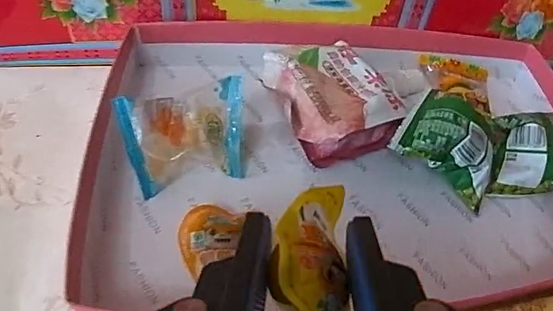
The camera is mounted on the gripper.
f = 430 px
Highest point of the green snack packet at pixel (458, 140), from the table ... 4.0 centimetres
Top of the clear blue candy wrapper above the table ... 3.4 centimetres
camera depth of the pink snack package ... 21.6 centimetres
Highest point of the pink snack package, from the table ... 3.3 centimetres
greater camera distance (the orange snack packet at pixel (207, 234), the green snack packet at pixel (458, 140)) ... the green snack packet
